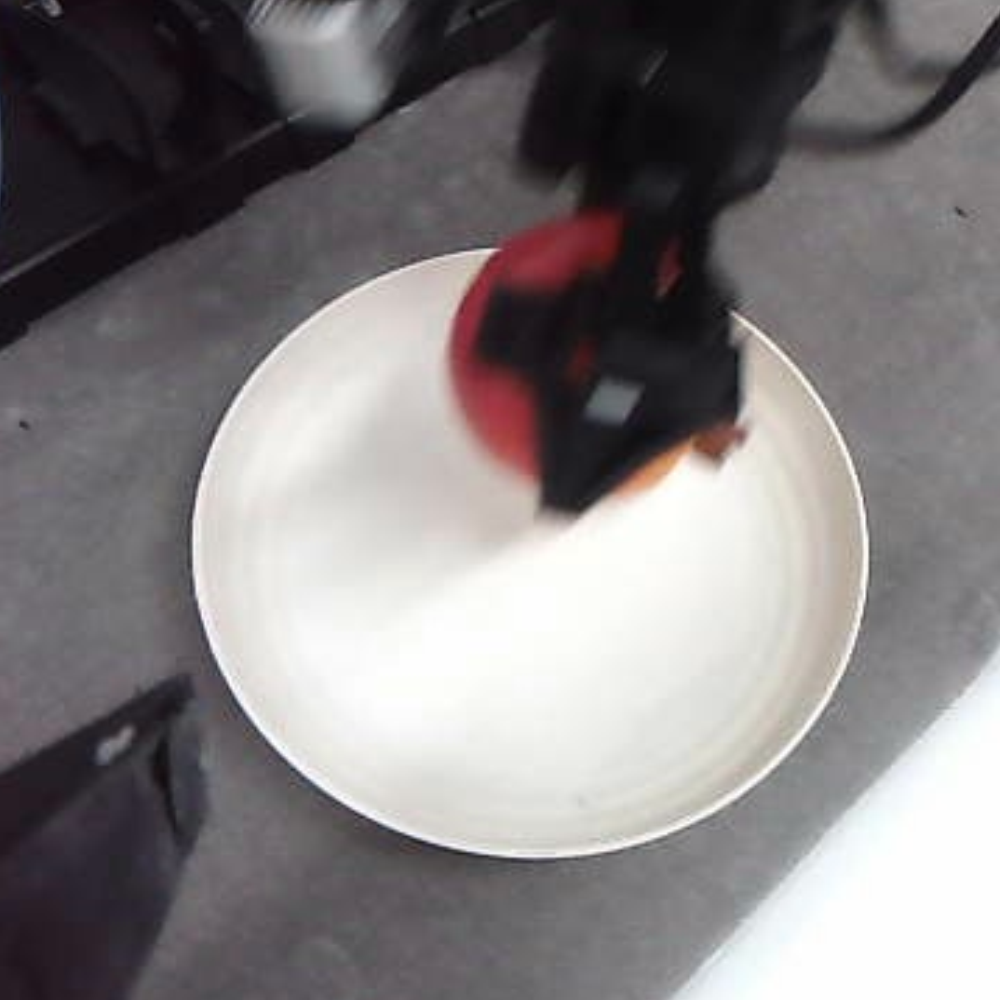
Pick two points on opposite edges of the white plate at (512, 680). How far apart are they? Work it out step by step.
Physical size: about 19.8 cm
Opposite edges: (203, 483), (849, 650)
Size in pixels = sqrt((849 - 203)^2 + (650 - 483)^2) = 667 px
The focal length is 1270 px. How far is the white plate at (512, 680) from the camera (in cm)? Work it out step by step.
Depth = focal length * physical size / size in pixels = 1270 * 19.8 / 667 = 37.7 cm
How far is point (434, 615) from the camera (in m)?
0.384
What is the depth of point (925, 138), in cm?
52.8
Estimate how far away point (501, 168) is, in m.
0.482
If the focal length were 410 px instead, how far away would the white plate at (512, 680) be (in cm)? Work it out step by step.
Depth = focal length * physical size / size in pixels = 410 * 19.8 / 667 = 12.2 cm
